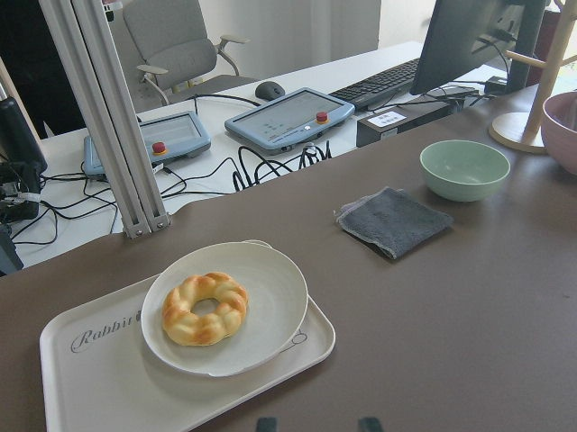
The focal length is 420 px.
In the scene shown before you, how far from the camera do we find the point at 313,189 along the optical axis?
2.352ft

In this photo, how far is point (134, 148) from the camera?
56.9 centimetres

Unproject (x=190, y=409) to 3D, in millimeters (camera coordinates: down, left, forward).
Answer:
(195, 100, 426)

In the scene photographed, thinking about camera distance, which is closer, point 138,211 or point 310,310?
point 310,310

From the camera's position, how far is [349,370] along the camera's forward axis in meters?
0.45

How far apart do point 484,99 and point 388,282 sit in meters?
0.81

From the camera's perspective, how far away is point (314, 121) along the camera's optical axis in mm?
1074

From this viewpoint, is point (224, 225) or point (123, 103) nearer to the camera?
point (123, 103)

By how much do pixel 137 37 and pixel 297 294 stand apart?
1.96 m

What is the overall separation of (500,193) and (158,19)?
1953 millimetres

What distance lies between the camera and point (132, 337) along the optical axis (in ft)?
1.65

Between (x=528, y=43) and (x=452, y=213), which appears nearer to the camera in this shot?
(x=452, y=213)

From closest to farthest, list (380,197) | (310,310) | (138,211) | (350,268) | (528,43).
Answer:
(310,310) < (350,268) < (138,211) < (380,197) < (528,43)

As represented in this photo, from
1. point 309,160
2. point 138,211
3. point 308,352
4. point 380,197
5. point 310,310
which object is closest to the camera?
point 308,352

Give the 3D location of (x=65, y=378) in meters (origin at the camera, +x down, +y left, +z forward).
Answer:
(0.178, 0.248, 0.463)

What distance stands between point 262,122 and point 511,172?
0.61 m

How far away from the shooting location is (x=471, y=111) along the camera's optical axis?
911 mm

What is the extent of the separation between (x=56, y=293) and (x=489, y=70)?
134.7 centimetres

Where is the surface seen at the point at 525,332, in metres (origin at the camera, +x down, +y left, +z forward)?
(0.129, -0.267, 0.472)

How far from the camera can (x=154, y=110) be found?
1259 millimetres

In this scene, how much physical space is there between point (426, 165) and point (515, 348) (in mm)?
334

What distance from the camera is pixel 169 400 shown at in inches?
17.14

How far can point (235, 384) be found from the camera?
44.3cm
